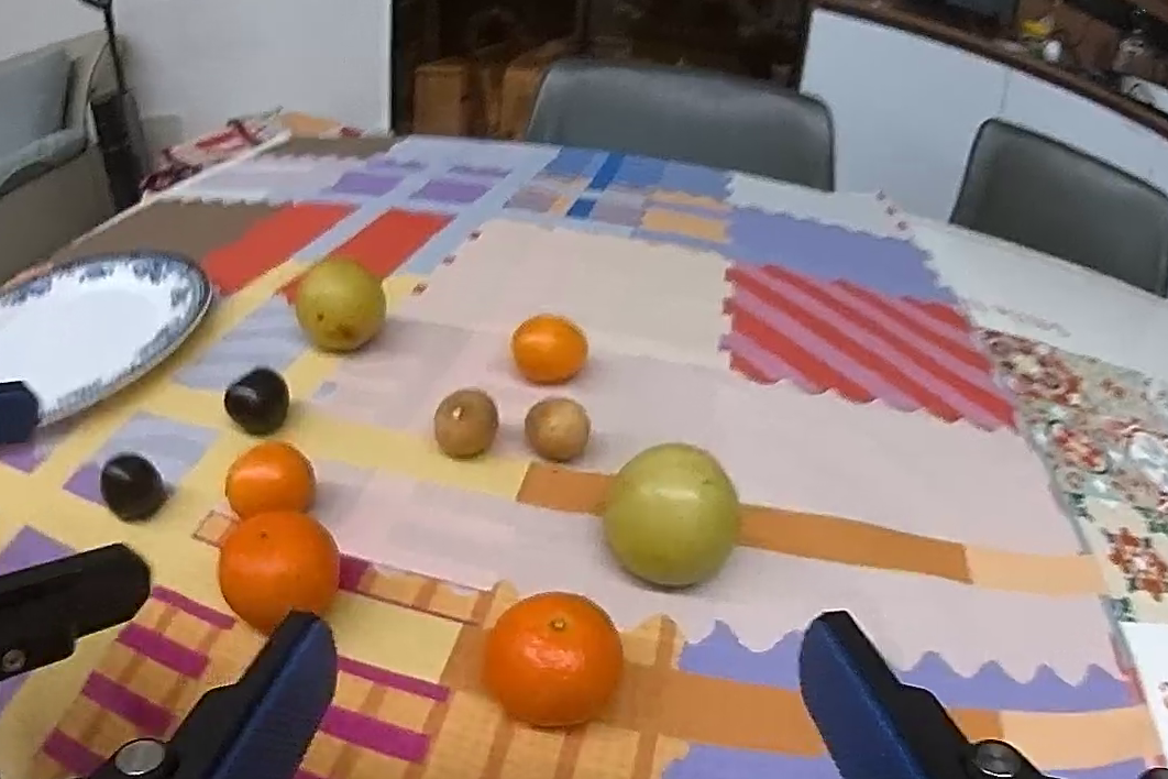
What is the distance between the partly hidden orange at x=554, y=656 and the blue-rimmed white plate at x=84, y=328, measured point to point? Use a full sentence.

The blue-rimmed white plate at x=84, y=328 lies at a distance from the partly hidden orange at x=554, y=656 of about 36.3 centimeters.

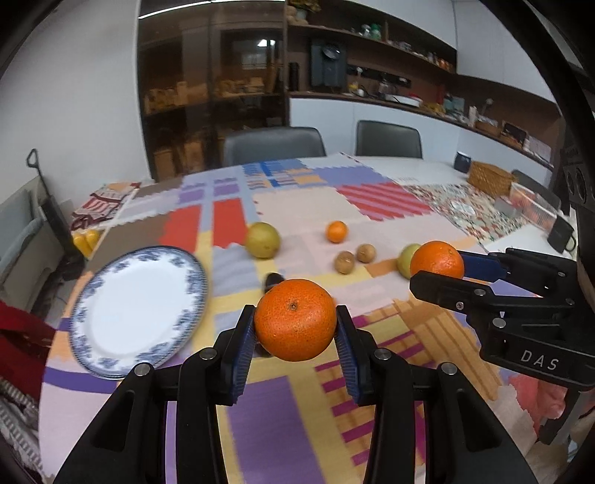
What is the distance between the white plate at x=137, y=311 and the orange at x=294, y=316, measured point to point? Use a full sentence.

The orange at x=294, y=316 lies at a distance from the white plate at x=137, y=311 of about 23.5 centimeters.

